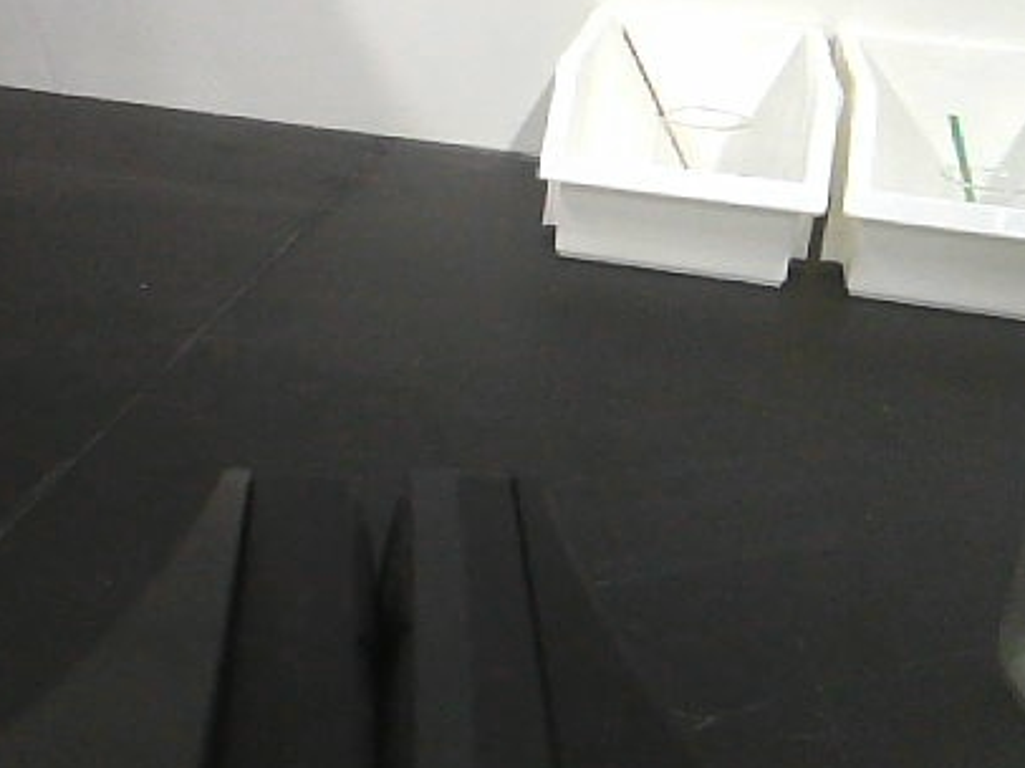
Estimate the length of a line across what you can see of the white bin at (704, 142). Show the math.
Real span ≈ 15.0 cm
Endpoints: (548, 120), (828, 160)
Apparent span = √((828 − 548)² + (160 − 120)²) = 283 px
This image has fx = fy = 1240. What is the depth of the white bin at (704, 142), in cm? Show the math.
Depth = focal length × real span ÷ apparent span = 1240 × 15.0 ÷ 283 = 65.7 cm
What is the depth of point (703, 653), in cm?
40.0
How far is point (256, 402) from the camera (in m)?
0.537
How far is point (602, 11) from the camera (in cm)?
84.6
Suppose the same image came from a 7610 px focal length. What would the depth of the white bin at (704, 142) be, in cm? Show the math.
Depth = focal length × real span ÷ apparent span = 7610 × 15.0 ÷ 283 = 403.4 cm
